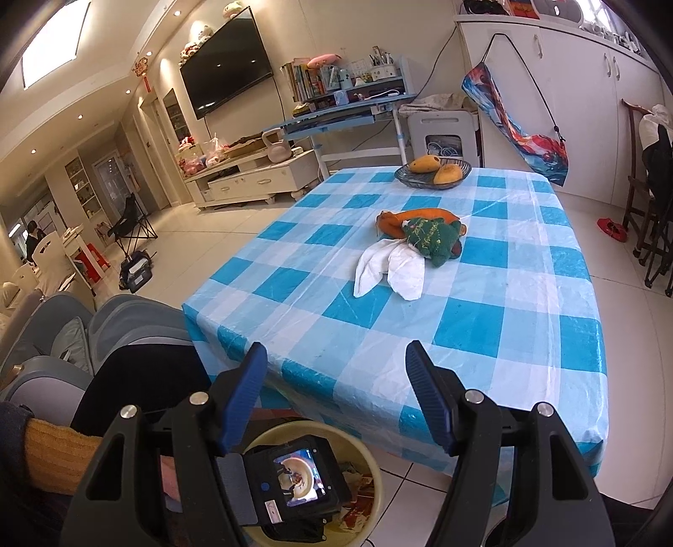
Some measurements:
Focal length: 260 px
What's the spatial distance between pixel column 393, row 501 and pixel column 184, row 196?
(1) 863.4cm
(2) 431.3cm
2
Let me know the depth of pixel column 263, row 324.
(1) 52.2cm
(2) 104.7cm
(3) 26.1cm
3
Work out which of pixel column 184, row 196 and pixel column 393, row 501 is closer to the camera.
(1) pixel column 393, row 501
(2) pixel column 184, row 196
1
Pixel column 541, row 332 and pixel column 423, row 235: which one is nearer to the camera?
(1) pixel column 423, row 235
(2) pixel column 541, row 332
2
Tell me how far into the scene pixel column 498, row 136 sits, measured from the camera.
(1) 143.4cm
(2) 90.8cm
2
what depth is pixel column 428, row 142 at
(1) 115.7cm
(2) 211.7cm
1
